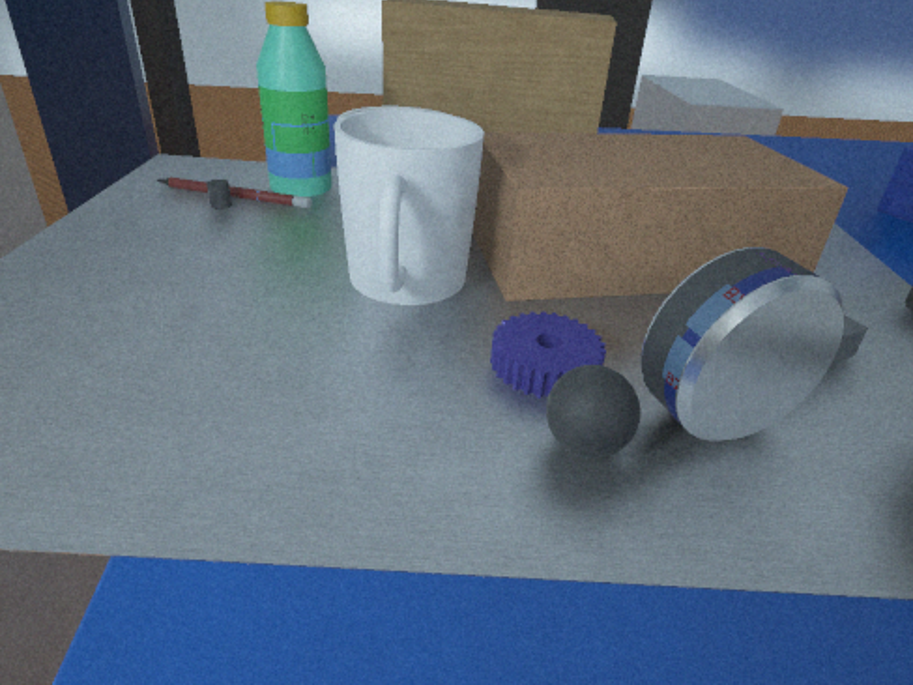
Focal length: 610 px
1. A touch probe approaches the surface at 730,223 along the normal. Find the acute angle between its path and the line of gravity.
90 deg
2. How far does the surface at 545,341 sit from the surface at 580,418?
8.5 cm
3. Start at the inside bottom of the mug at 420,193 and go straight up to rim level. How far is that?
8.6 cm
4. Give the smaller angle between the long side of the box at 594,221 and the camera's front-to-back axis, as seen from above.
77 deg
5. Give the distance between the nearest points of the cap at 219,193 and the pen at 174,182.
0.8 cm
